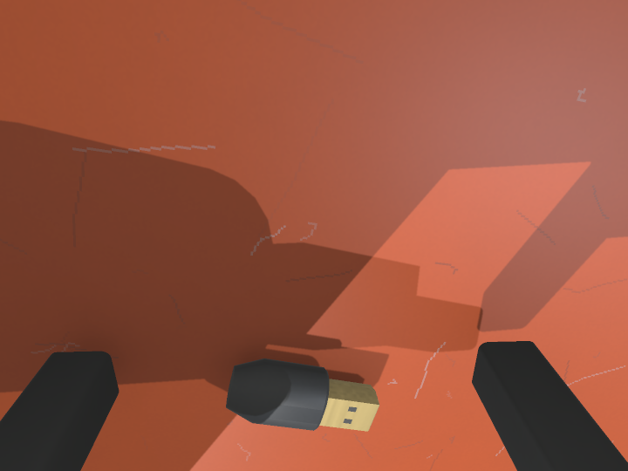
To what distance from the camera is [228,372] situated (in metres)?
0.098

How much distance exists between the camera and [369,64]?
0.243 feet

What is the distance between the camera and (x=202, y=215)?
0.270 feet

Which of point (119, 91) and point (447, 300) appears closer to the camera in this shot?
point (119, 91)

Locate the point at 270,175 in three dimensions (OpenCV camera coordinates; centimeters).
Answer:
(-0.8, -1.1, 8.0)

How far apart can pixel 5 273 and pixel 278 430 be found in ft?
0.226

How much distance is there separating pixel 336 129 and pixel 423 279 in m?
0.037

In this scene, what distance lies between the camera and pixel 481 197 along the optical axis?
3.39 inches

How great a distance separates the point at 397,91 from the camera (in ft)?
0.250

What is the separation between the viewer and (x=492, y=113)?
0.079 metres

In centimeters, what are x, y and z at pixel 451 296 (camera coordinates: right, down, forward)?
(3.0, 1.3, 9.5)

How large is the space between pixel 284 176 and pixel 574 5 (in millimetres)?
57

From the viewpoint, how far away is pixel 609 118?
3.22 inches

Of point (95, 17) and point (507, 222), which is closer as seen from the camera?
point (95, 17)

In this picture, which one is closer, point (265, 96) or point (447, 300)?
point (265, 96)

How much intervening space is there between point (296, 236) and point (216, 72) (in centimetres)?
3.3

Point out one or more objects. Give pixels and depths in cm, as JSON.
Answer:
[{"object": "plug", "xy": [298, 397], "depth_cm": 9.0}]

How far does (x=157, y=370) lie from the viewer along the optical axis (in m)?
0.096
